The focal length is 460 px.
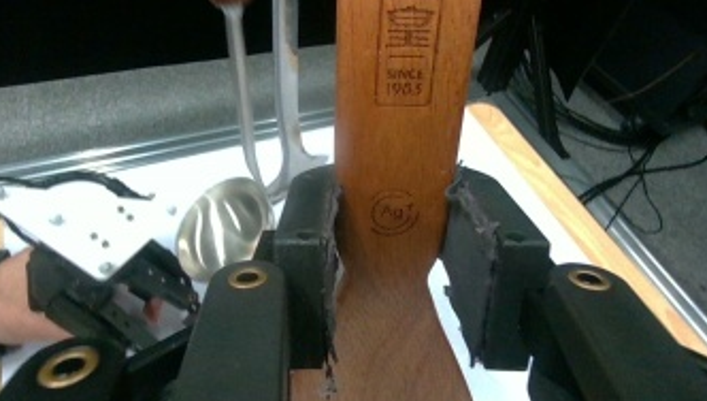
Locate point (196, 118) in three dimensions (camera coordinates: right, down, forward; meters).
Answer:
(-0.450, -0.236, 1.314)

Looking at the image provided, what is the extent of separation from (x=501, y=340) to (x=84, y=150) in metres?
1.364

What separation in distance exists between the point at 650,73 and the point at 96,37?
1.581m

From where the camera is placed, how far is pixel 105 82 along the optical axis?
1355 millimetres

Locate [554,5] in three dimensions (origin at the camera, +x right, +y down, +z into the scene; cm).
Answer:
(59.2, -57.4, 134.7)

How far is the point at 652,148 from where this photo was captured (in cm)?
149.5

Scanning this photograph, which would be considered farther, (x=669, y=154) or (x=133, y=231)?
(x=669, y=154)

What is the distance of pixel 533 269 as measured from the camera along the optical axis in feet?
0.245

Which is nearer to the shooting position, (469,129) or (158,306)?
(158,306)

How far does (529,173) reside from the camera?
0.531 m

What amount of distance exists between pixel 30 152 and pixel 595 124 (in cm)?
166.7

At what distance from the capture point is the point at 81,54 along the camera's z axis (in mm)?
1172

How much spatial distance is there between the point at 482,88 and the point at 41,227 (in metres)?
1.530

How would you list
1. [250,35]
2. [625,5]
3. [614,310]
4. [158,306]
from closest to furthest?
[614,310]
[158,306]
[625,5]
[250,35]

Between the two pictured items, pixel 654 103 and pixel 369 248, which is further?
pixel 654 103

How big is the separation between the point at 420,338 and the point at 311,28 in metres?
1.440

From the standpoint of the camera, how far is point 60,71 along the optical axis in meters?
1.183

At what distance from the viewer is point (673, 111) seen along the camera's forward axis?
139.4 centimetres

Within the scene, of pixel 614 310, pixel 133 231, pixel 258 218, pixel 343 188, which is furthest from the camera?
pixel 258 218

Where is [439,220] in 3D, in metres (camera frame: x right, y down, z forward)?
(0.018, 0.004, 0.095)

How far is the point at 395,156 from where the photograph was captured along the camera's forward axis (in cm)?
8.9

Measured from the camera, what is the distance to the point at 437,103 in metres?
0.085

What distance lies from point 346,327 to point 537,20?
150.4cm
